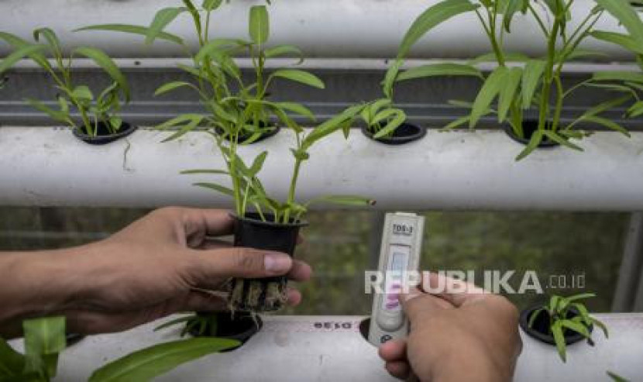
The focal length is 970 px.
The distance between the lens and the plant growing in pot seen at (561, 322) is 873 mm.
The z-distance from the camera to the digital water tester seen at (395, 274) is 850 mm.
The vector from the black net pot seen at (267, 242) to the plant growing in pot seen at (561, 322) has a length of 274 mm.
In this image, the depth of the black net pot seen at (267, 242) is roughly 844 mm.
